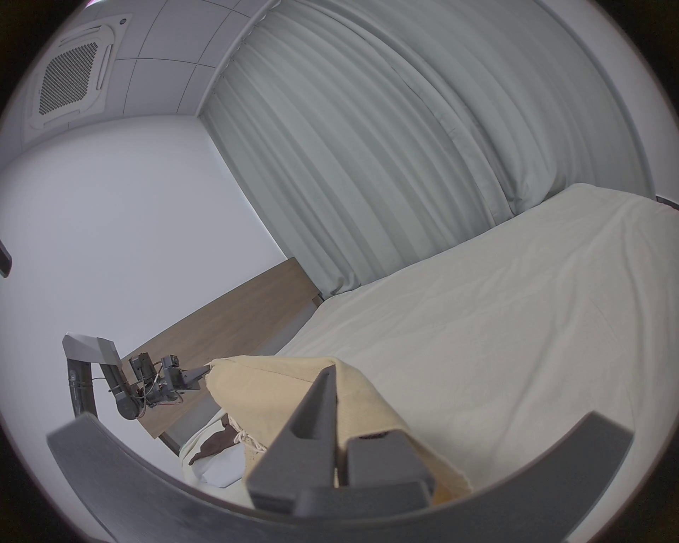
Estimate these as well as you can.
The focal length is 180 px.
Question: From this vantage point, how far off is pixel x=336, y=278? Measure in cm.
Answer: 145.7 cm.

Question: Need the closer of pixel x=464, y=139 and pixel x=235, y=119 to the camera.
Answer: Pixel x=464, y=139.

Question: Pixel x=416, y=188 vs pixel x=441, y=316: is the first one farther from the camera? Return a boolean.
Answer: True

Question: Guess how far pixel x=488, y=196 is from the lens. Measure in cm.
Answer: 77.1 cm.

Question: Any idea how far pixel x=336, y=278 is from pixel x=179, y=276? Measure in cm.
Answer: 111.0 cm.

Question: Estimate the distance between the camera and pixel x=179, y=276. Measure in cm.
Answer: 92.7 cm.

